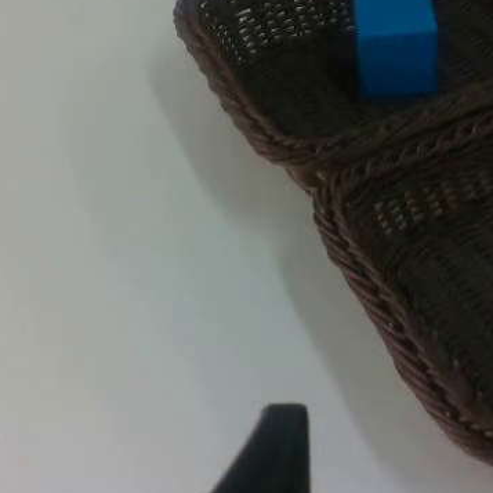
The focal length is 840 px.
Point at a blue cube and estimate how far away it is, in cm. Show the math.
Position in the image: (397, 26)
Endpoints: (356, 44), (436, 39)
Apparent size = sqrt((436 - 356)**2 + (44 - 39)**2) = 80 px
Real size ~ 5.0 cm
Distance from the camera = focal length * real size / apparent size = 840 * 5.0 / 80 = 52.5 cm
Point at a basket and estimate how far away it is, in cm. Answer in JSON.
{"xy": [475, 236], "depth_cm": 49.1}
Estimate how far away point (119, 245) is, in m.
0.514
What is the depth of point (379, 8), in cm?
54.2
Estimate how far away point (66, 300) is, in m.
0.489
